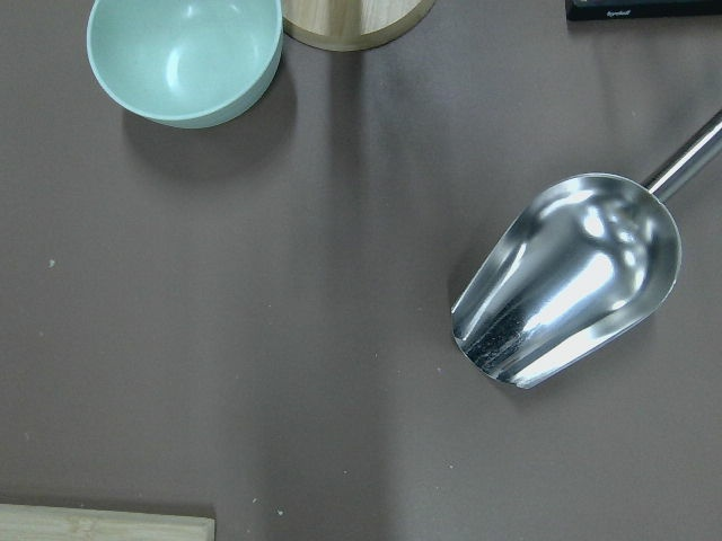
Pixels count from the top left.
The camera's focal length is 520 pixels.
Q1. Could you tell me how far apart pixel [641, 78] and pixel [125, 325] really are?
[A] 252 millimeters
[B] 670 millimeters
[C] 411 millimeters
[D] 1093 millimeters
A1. C

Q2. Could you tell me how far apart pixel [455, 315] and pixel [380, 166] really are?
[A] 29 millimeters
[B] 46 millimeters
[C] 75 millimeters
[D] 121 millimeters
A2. D

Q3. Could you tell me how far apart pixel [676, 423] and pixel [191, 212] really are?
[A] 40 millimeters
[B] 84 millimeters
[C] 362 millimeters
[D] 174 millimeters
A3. C

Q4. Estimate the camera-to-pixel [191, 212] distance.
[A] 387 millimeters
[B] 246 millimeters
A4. A

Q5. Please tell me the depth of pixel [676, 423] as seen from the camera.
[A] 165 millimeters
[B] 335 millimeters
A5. B

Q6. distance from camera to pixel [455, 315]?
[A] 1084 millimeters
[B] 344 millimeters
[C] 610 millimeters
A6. B

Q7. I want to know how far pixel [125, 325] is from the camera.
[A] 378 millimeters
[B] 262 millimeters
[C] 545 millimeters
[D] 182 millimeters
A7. A

